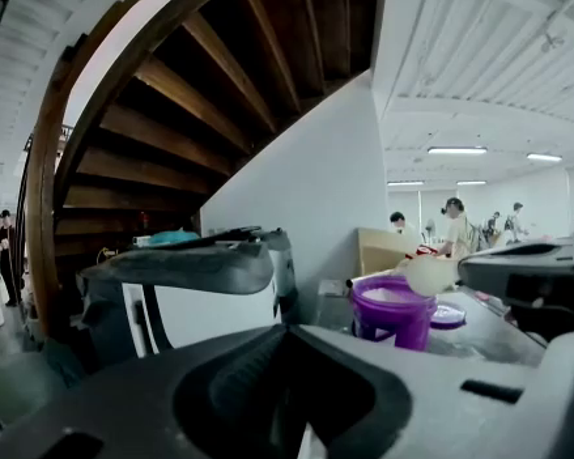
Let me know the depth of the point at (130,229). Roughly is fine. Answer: 52 inches
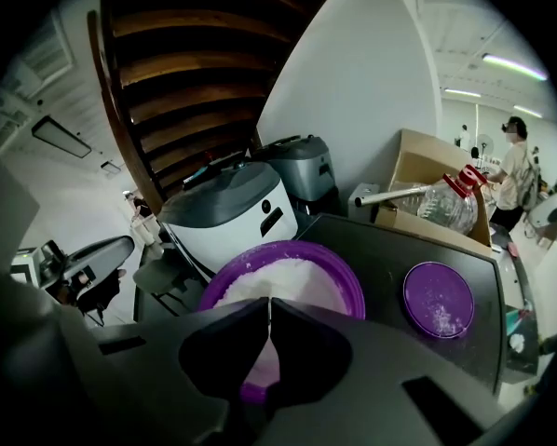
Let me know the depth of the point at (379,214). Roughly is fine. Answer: 20 inches
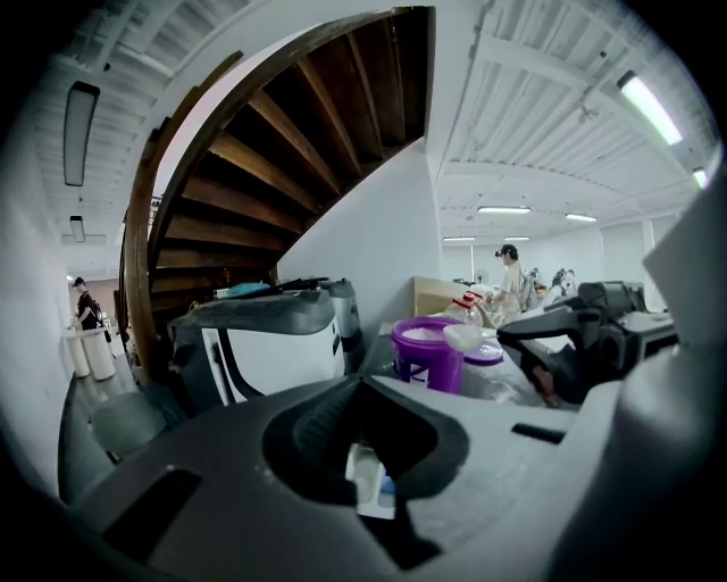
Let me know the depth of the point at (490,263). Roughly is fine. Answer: 191 inches
